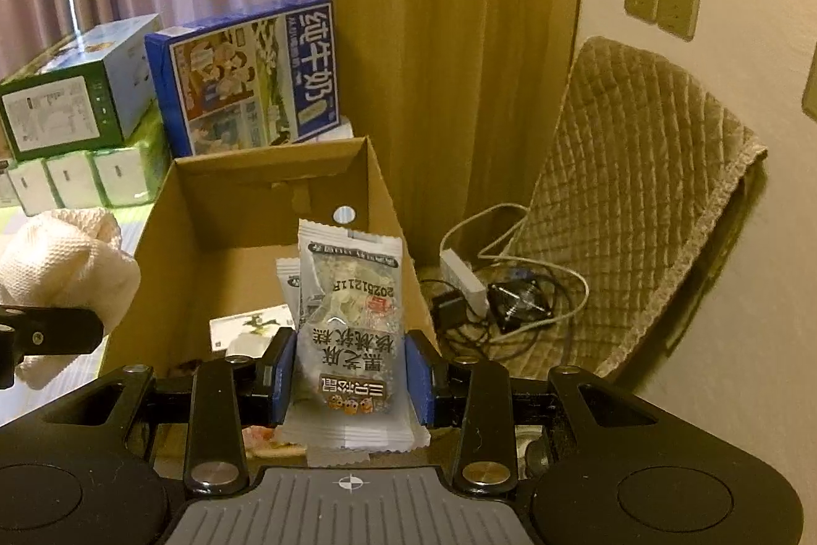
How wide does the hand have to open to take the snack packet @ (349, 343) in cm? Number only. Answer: 3.1
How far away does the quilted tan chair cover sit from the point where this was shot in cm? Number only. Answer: 56.4
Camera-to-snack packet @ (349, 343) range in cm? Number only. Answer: 13.5
